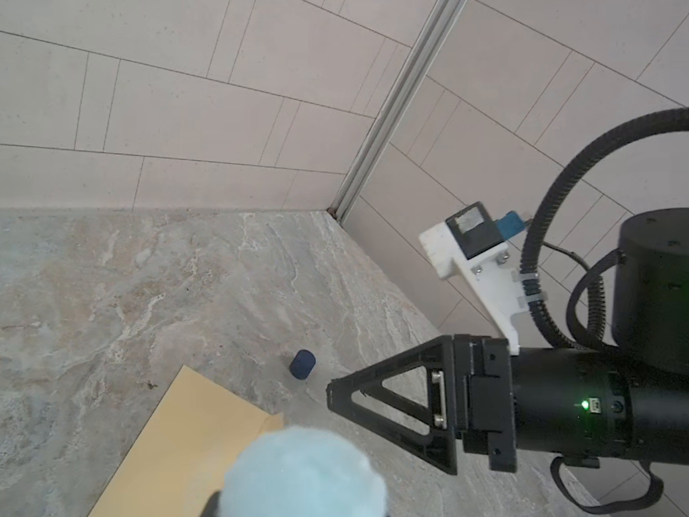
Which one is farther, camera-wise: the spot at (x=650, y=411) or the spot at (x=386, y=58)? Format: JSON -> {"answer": "spot at (x=386, y=58)"}
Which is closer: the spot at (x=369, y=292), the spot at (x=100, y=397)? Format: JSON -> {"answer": "spot at (x=100, y=397)"}
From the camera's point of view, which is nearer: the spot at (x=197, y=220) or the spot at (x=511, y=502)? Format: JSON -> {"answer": "spot at (x=511, y=502)"}
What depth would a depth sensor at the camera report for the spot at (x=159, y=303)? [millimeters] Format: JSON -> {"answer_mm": 520}
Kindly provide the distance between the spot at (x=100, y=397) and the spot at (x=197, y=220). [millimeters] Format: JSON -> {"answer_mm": 343}
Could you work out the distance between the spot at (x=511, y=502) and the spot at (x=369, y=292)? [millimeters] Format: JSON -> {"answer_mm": 341}
